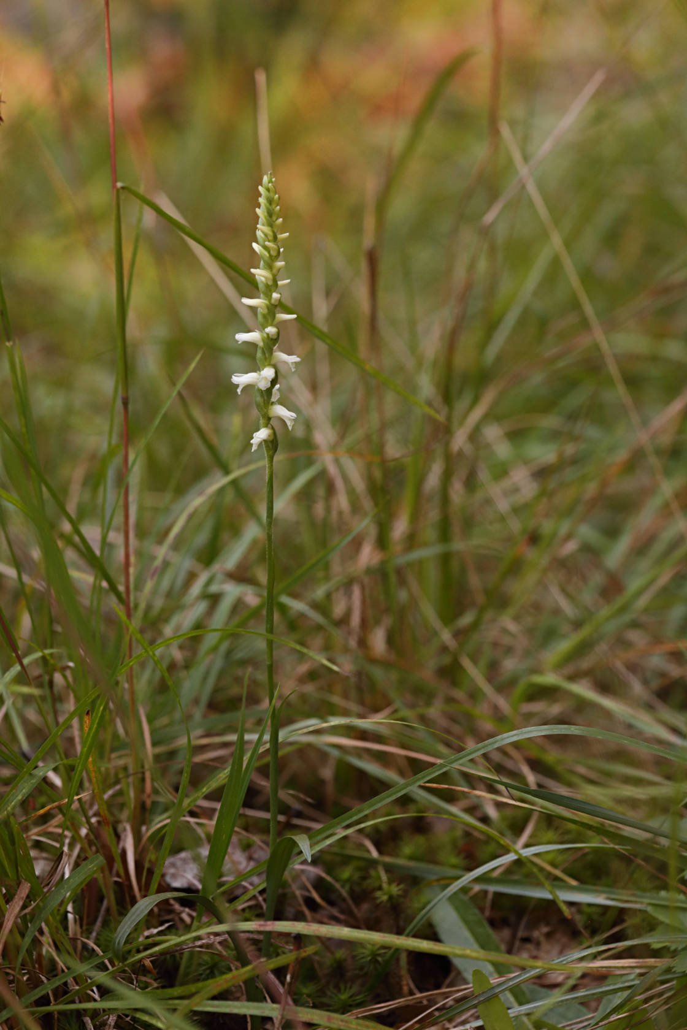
In three-dimensional space, how far apart are the slender stalk near [271, 645] and the spiraled flower arrangement near [268, 430]? (in millimeters) A rough figure will do. Just the number. Answer: 70
How long is the spiraled flower arrangement near [268, 430] from one end to the other? (in millimeters) A rough figure will do. Just the number. Answer: 211
What distance is the spiraled flower arrangement near [268, 430] from the camera at? (in millimeters) A rough figure will do. Just the number. Answer: 357
Roughly how long would you say the slender stalk near [271, 645] is? (in millimeters) A rough figure will do. Just the number. Answer: 133
How far from the camera would you say the slender stalk near [271, 645] is? (in millimeters) A rough figure will do. Just the number. Answer: 372
